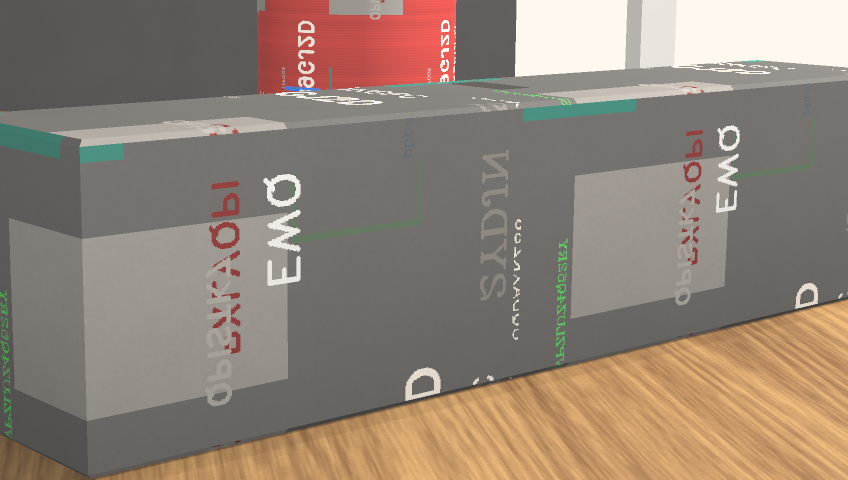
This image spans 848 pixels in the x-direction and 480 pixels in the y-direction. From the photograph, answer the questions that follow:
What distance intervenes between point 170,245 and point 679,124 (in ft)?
0.34

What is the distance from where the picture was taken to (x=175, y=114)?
0.759 ft

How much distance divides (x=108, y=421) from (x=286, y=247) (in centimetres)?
3.5

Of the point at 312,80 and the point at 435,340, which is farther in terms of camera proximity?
the point at 312,80

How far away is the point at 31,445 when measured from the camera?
8.70 inches

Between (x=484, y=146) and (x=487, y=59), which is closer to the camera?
(x=484, y=146)

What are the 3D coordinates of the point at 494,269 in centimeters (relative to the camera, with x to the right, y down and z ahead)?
(1.1, 0.5, 25.4)

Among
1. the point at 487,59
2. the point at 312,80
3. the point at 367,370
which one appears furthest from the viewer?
the point at 487,59

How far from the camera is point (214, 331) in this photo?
8.66 inches

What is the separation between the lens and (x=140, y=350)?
212 millimetres

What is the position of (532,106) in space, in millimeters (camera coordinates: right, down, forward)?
(17, -21, 254)

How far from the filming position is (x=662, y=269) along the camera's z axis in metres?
0.28

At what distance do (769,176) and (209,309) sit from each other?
0.12 meters

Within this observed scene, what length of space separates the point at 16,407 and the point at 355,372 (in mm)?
48

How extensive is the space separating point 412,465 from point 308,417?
22mm

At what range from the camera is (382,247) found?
0.24 meters

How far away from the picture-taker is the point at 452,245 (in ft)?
0.81

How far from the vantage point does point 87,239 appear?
20.5 centimetres

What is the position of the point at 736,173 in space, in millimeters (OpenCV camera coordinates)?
(56, -12, 291)

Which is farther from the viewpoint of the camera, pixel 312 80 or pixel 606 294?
pixel 312 80

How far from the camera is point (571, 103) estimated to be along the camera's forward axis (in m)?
0.26

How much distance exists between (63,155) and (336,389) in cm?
5.5

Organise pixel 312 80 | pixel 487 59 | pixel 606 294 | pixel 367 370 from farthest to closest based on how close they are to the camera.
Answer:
pixel 487 59, pixel 312 80, pixel 606 294, pixel 367 370
